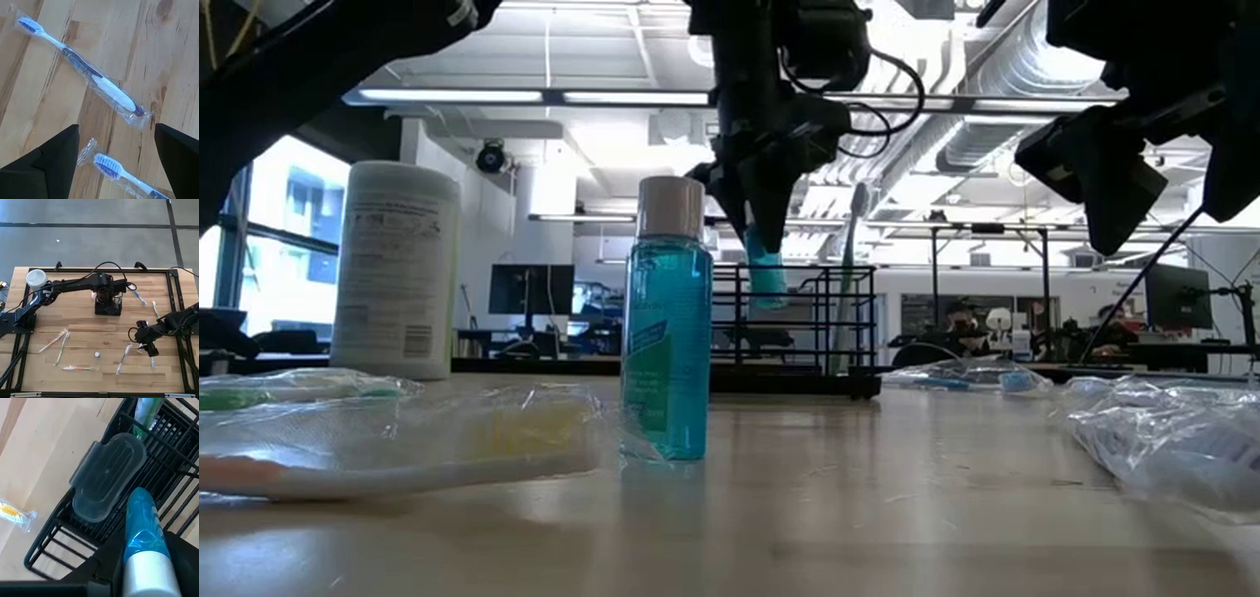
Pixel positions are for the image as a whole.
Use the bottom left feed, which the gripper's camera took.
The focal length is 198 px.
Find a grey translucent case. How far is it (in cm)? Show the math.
Position in the image: (106, 477)
Edges: (76, 514), (131, 433)
Span in pixels = √((131 − 76)² + (514 − 433)²) = 98 px
Actual span ≈ 6.0 cm
Distance from the camera = focal length × actual span / span in pixels = 198 × 6.0 / 98 = 12.1 cm
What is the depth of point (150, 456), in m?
0.199
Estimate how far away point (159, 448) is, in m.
0.197
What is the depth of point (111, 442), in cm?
11.8
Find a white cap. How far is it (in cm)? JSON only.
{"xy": [152, 586], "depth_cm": 6.7}
